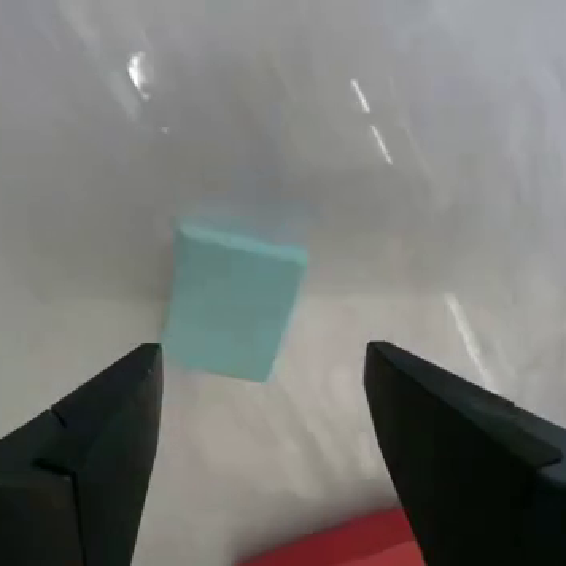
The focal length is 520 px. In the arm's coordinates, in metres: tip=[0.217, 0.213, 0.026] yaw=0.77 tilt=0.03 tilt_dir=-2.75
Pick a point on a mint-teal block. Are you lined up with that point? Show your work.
Mint-teal block: pixel (231, 299)
Going straight down, the gripper lands at: (270, 318)
Error right in the picture ~ -0.010 m
Error up in the picture ~ 0.006 m
Picture right, in the arm's axes = (cos(yaw), sin(yaw)) = (cos(0.77), sin(0.77)) = (0.718, 0.696)
Picture up, in the arm's axes = (-sin(yaw), cos(yaw)) = (-0.696, 0.718)
Move = error right * picture right + error up * picture up = -0.010 * (0.718, 0.696) + 0.006 * (-0.696, 0.718) = (-0.011, -0.003) m
Goal = tip + move = (0.217, 0.213) + (-0.011, -0.003) = (0.206, 0.210) m
Distance to move = sqrt((-0.011)**2 + (-0.003)**2) = 0.011 m
Lined up (within 0.02 m)? 0.011 < 0.02, so yes
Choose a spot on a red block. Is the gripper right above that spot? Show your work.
Red block: pixel (342, 549)
Going straight down, the gripper lands at: (270, 318)
Error right in the picture ~ 0.024 m
Error up in the picture ~ -0.070 m
Picture right, in the arm's axes = (cos(yaw), sin(yaw)) = (cos(0.77), sin(0.77)) = (0.718, 0.696)
Picture up, in the arm's axes = (-sin(yaw), cos(yaw)) = (-0.696, 0.718)
Move = error right * picture right + error up * picture up = 0.024 * (0.718, 0.696) + (-0.070) * (-0.696, 0.718) = (0.066, -0.034) m
Goal = tip + move = (0.217, 0.213) + (0.066, -0.034) = (0.283, 0.179) m
Distance to move = sqrt(0.066**2 + (-0.034)**2) = 0.074 m
Lined up (within 0.02 m)? 0.074 >= 0.02, so no
